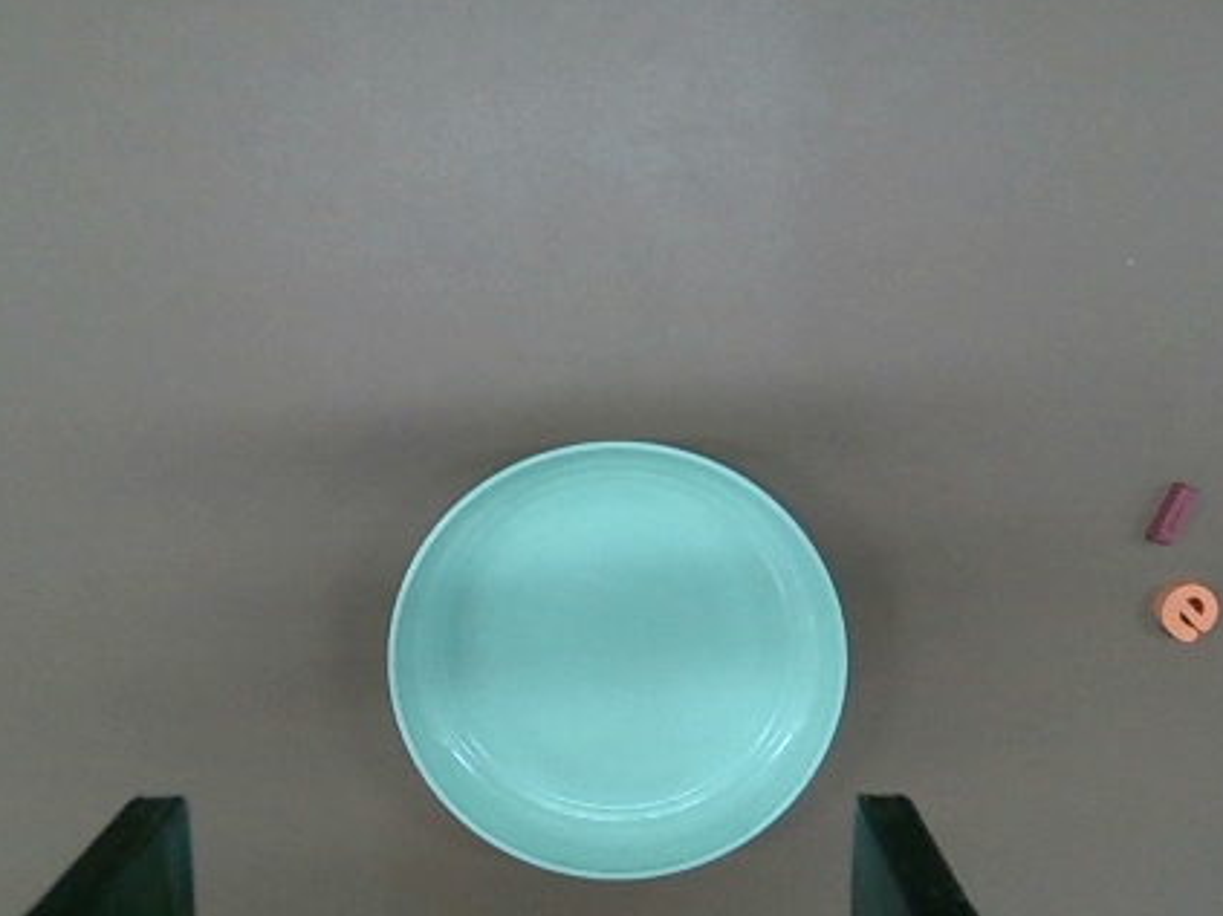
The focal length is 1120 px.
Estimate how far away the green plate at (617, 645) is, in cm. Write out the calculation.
Actual size ≈ 19.5 cm
Opposite edges: (391, 660), (845, 660)
Apparent size = 845 − 391 = 454 px
Depth = focal length × actual size / apparent size = 1120 × 19.5 / 454 = 48.1 cm
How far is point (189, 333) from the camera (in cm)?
48.7
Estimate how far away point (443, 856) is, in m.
0.519
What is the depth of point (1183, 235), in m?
0.482
